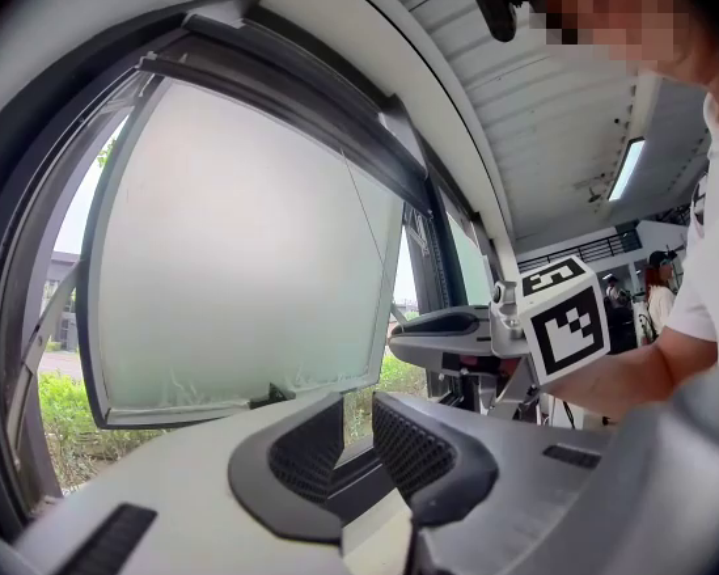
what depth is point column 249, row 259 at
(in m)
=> 0.407
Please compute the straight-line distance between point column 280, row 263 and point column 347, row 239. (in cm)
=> 23.3
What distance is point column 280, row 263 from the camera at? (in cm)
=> 46.1
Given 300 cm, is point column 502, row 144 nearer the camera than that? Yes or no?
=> yes
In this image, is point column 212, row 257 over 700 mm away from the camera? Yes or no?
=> no
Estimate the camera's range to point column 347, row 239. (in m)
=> 0.608
